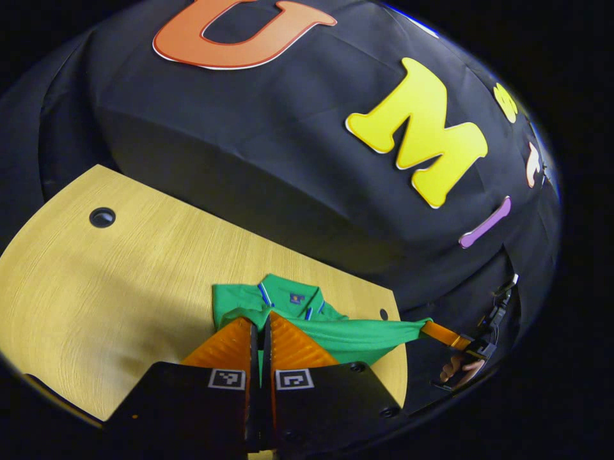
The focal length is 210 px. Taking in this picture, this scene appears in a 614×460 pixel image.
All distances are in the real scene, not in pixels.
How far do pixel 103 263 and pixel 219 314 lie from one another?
0.210 metres

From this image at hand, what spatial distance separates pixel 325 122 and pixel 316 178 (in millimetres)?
122

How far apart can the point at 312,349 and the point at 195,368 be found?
61 millimetres

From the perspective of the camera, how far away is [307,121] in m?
0.301

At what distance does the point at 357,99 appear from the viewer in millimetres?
284

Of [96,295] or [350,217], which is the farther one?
[350,217]

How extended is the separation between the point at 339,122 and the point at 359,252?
372 millimetres

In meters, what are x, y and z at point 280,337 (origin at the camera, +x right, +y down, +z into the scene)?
(-0.013, 0.072, 0.105)

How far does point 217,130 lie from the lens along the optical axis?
0.283 metres

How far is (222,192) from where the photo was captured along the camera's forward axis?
0.377m

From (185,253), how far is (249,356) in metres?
0.301

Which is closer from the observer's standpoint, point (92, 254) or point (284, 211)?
point (92, 254)

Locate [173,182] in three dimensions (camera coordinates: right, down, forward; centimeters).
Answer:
(-26.8, -11.5, 34.2)

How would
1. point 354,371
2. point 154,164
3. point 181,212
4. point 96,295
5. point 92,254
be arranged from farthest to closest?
1. point 181,212
2. point 154,164
3. point 92,254
4. point 96,295
5. point 354,371

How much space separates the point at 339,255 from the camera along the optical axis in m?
0.555

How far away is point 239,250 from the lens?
40.7cm

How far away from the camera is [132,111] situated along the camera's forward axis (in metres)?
0.203

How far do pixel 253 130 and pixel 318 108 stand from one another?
0.119 m

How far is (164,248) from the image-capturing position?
11.46 inches

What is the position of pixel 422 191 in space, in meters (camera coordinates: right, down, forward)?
(0.276, -0.099, 0.419)

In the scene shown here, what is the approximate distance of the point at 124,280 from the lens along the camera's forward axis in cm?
20.2

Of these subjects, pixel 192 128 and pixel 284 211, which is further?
pixel 284 211

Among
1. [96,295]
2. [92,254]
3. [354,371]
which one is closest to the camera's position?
[354,371]
